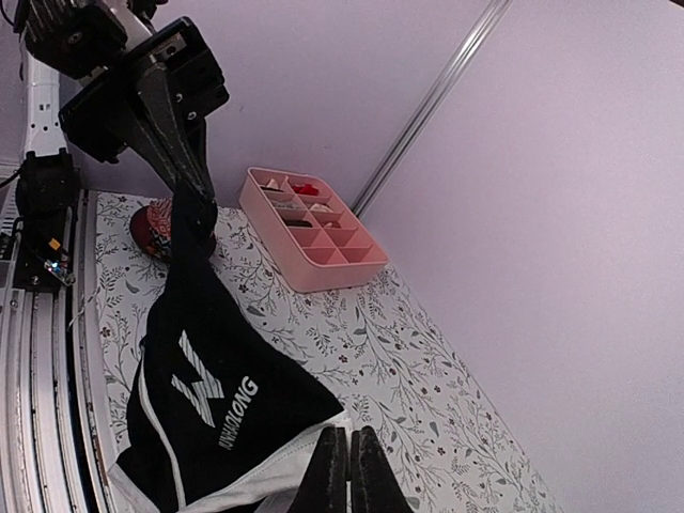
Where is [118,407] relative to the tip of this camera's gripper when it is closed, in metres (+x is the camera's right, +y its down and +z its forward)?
(-0.259, 0.123, 0.242)

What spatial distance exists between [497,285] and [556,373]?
0.748 ft

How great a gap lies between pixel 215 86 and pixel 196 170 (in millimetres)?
75

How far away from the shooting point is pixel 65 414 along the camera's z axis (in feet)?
0.95

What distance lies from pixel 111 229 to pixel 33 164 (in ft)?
0.70

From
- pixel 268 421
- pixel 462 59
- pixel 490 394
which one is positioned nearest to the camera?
pixel 268 421

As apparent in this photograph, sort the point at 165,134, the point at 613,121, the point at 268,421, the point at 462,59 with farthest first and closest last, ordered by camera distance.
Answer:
the point at 462,59
the point at 613,121
the point at 165,134
the point at 268,421

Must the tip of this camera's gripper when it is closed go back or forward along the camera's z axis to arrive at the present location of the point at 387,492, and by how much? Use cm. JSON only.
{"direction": "back", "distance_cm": 3.3}

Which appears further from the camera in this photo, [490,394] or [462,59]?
[462,59]

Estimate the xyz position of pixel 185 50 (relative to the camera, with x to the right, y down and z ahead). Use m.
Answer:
(-0.094, -0.120, 0.179)

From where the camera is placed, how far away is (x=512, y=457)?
0.61 meters

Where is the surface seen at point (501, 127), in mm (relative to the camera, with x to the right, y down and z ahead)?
(358, -286, 740)

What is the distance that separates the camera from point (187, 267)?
129 millimetres

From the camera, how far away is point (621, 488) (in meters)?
0.46

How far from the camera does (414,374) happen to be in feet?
2.18

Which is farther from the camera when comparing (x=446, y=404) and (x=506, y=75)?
(x=506, y=75)

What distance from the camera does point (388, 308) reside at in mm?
793

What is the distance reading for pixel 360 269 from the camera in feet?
2.37

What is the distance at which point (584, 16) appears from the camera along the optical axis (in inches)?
22.46

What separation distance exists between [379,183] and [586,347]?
0.67 meters

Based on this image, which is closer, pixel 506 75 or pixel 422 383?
pixel 422 383

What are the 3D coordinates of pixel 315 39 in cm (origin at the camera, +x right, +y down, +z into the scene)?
(-5.5, -42.1, 62.7)

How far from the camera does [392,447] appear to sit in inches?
19.84

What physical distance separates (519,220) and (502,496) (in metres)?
0.55

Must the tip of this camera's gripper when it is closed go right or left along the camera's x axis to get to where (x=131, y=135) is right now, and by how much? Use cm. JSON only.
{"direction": "left", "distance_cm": 11.2}

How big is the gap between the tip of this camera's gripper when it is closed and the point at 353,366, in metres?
0.53

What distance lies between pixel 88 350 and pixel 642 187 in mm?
918
